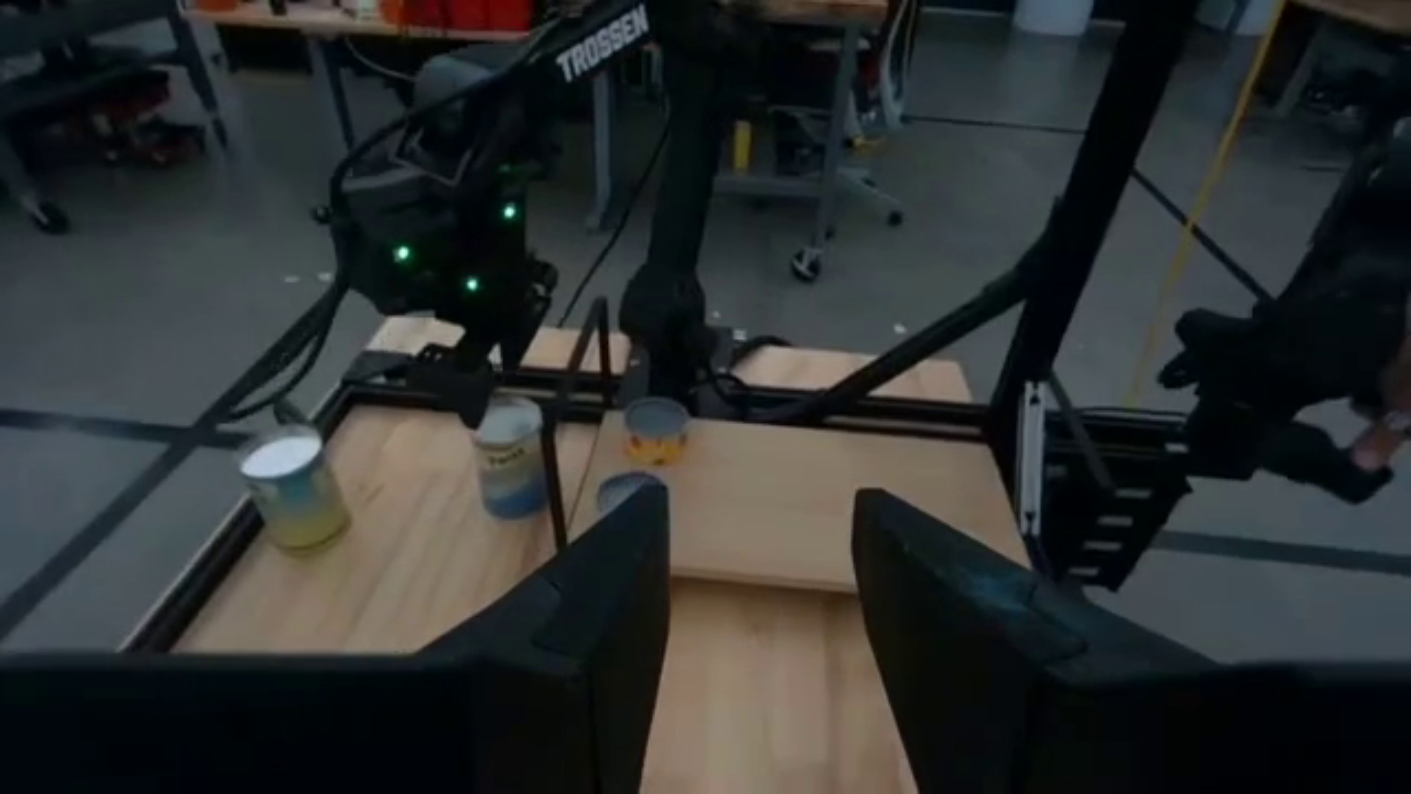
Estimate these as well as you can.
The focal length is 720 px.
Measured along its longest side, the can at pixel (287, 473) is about 112 millimeters.
